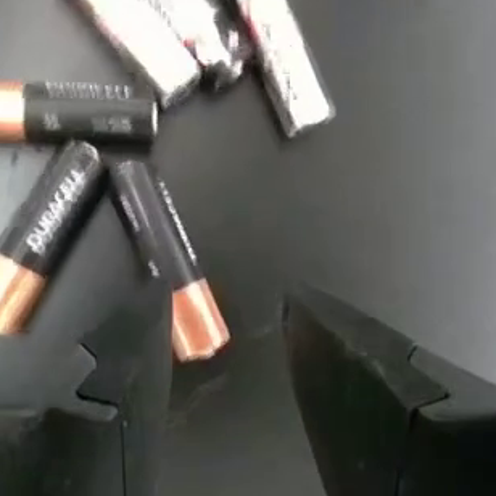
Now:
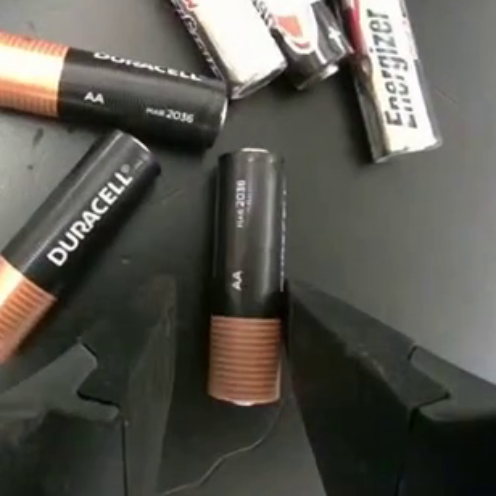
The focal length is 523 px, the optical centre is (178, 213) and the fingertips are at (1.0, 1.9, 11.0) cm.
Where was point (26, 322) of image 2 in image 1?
[24, 300]
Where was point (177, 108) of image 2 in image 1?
[117, 118]
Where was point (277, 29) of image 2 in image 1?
[190, 46]
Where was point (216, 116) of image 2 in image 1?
[148, 120]
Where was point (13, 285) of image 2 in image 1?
[8, 272]
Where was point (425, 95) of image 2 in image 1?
[318, 77]
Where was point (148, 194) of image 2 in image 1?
[105, 187]
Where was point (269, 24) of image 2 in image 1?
[183, 42]
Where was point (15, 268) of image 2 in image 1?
[8, 258]
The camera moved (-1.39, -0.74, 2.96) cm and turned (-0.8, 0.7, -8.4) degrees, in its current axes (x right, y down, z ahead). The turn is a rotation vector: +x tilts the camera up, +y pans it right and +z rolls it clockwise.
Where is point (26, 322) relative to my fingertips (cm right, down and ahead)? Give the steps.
Match in image 1: (24, 300)
Lens distortion: small
Without the rotation = (24, 300) rotated by (0.8, -0.7, 8.4) degrees = (7, 269)
Shift in y = 269 - 322 = -53 px
Pixels from centre = 269 - 213 = 56 px
Depth = (focal length * move down - pixels from centre * move ahead) / shift = (523 * (-0.74) - 56 * 2.96) / (-53) = (-387.02 - 165.76) / (-53) = -552.78 / (-53) = 10.4 cm
Right of the camera = (x - centre x) * depth / focal length = (26 - 178) * 10.4 / 523 = -3.0 cm
Down from the camera = (y - centre y) * depth / focal length = (322 - 213) * 10.4 / 523 = 2.2 cm
Offset = (right, down, depth) - fingertips = (-3.0, 2.2, 10.4) - (1.0, 1.9, 11.0) = (-4.0, 0.3, -0.6) cm
Between the fingers? maybe
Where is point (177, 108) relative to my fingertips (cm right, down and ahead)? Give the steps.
Match in image 1: (117, 118)
Lens distortion: small
Without the rotation = (117, 118) rotated by (0.8, -0.7, 8.4) degrees = (125, 102)
Shift in x = 125 - 177 = -52 px
Pixels from centre = 125 - 178 = -53 px
Depth = (focal length * move right - pixels from centre * move ahead) / shift = (523 * (-1.39) - (-53) * 2.96) / (-52) = (-726.97 - (-156.88)) / (-52) = -570.09 / (-52) = 11.0 cm
Right of the camera = (x - centre x) * depth / focal length = (177 - 178) * 11.0 / 523 = 0.0 cm
Down from the camera = (y - centre y) * depth / focal length = (108 - 213) * 11.0 / 523 = -2.2 cm
Offset = (right, down, depth) - fingertips = (0.0, -2.2, 11.0) - (1.0, 1.9, 11.0) = (-1.0, -4.1, 0.0) cm
Between the fingers? no
